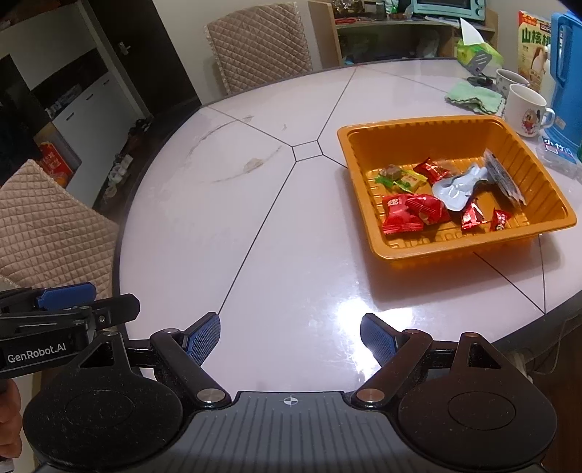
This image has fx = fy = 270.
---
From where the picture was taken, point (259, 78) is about 111.1 centimetres away.
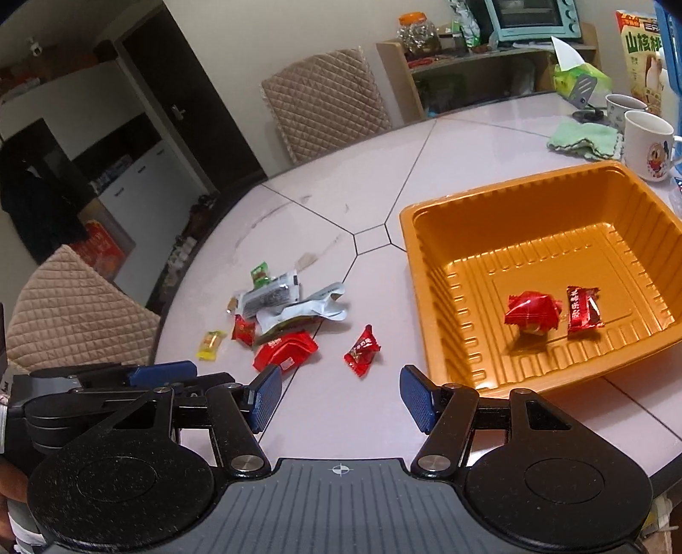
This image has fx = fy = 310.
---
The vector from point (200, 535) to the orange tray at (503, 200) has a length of 33.4 centimetres.
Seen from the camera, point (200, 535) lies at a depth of 3.6 centimetres.
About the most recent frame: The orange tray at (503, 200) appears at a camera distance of 28.0 centimetres.
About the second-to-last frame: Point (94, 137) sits 186.2 centimetres from the camera.
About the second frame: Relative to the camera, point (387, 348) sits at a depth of 29.3 centimetres.
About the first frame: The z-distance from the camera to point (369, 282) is 28.8 centimetres.
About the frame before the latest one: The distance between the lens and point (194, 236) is 38.9 centimetres.
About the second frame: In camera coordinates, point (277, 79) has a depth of 101.8 centimetres.
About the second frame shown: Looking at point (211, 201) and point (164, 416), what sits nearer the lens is point (164, 416).
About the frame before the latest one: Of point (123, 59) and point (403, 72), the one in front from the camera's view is point (403, 72).
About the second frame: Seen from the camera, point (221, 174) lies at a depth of 301.6 centimetres.
